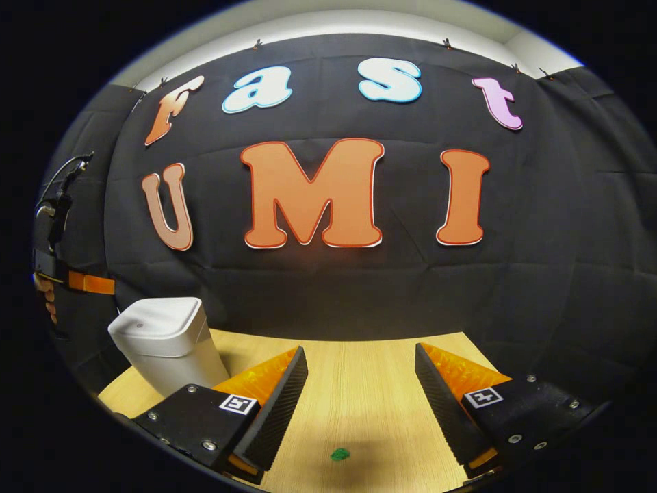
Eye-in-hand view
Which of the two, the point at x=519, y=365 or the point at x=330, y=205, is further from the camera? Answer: The point at x=519, y=365 lies farther out.
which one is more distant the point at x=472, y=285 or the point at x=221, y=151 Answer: The point at x=472, y=285 is farther.
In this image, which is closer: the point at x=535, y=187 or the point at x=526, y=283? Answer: the point at x=535, y=187
